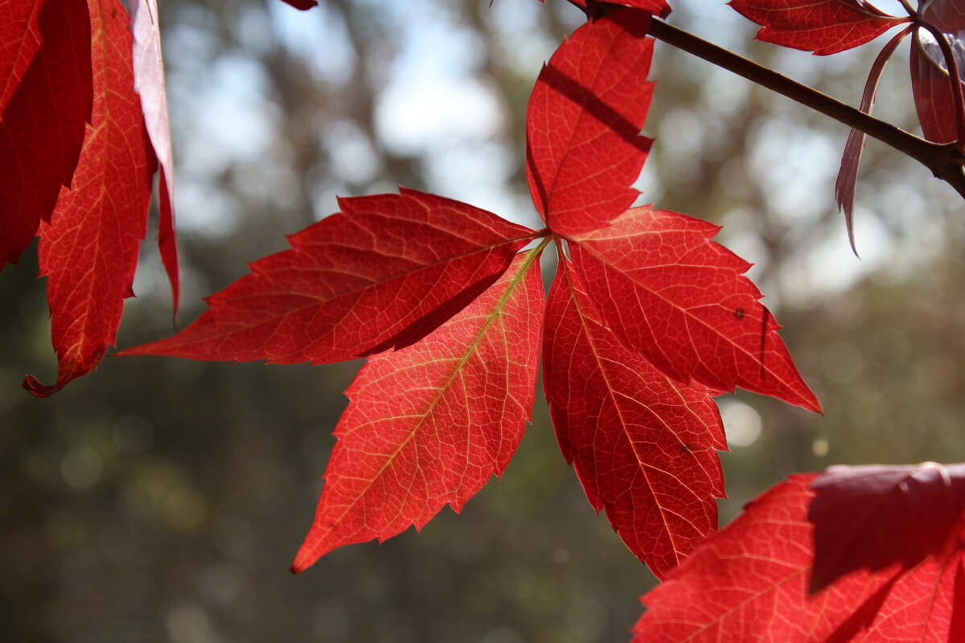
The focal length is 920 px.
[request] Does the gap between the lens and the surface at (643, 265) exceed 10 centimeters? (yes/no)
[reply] yes
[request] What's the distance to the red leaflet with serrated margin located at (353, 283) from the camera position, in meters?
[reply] Somewhere near 0.166 meters.
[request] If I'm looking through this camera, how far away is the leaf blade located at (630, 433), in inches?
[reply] Looks like 7.3 inches.
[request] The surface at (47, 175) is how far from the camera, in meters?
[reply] Estimated at 0.181 meters.
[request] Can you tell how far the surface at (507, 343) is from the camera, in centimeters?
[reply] It's 19.8 centimeters away.
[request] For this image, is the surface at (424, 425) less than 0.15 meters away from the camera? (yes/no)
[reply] no
